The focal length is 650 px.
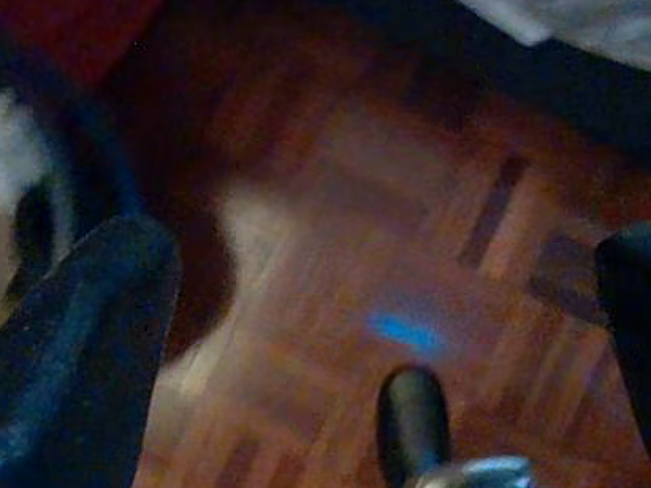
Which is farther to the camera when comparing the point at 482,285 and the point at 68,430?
the point at 482,285

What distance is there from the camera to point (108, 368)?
0.242 feet

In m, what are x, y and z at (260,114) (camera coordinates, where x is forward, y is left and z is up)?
(0.704, 0.071, 0.143)

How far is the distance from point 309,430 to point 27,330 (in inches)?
25.11

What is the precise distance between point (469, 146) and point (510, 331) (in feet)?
0.658

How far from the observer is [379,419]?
0.674 m

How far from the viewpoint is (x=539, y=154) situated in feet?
2.243

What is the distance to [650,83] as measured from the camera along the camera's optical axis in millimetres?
496

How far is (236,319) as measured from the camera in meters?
0.694

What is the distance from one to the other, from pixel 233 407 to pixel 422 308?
22.3 centimetres

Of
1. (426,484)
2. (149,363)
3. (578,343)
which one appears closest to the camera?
(149,363)

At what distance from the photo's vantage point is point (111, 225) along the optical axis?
95 millimetres

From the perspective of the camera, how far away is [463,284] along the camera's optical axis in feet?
2.236

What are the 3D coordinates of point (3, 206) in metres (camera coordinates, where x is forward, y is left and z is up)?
(0.452, 0.223, 0.027)

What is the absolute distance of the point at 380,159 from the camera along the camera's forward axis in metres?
0.693

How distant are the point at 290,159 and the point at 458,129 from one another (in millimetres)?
184

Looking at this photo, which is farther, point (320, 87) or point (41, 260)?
point (320, 87)

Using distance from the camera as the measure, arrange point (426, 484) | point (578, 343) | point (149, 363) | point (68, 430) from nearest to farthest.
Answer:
point (68, 430)
point (149, 363)
point (426, 484)
point (578, 343)

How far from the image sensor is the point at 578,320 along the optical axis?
0.674m

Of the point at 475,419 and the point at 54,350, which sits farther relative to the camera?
the point at 475,419

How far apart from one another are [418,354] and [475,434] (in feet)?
0.331

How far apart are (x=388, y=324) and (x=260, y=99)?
0.918 feet

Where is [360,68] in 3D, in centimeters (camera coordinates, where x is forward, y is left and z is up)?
(69.8, -3.8, 19.3)
